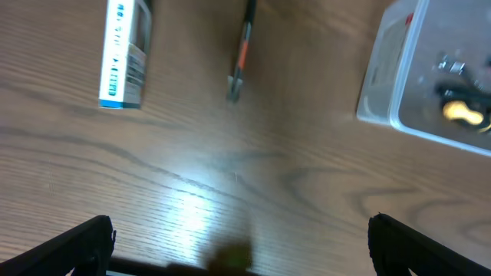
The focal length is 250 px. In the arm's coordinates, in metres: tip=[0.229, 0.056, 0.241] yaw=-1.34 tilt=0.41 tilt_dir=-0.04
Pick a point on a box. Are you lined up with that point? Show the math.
Box: pixel (128, 20)
Spot straight below the gripper: (225, 152)
Offset right in the picture ≈ -0.101 m
Offset up in the picture ≈ 0.144 m
Picture right, in the arm's axes = (cos(yaw), sin(yaw)) = (cos(-1.34), sin(-1.34)) = (0.229, -0.973)
Picture up, in the arm's axes = (-sin(yaw), cos(yaw)) = (0.973, 0.229)
Move = offset right * picture right + offset up * picture up = -0.101 * (0.229, -0.973) + 0.144 * (0.973, 0.229) = (0.117, 0.131) m
Target = tip + move = (0.229, 0.056) + (0.117, 0.131) = (0.346, 0.187) m
Distance to move = sqrt(0.117^2 + 0.131^2) = 0.176 m
Lined up (within 0.02 m)? 0.176 >= 0.02, so no
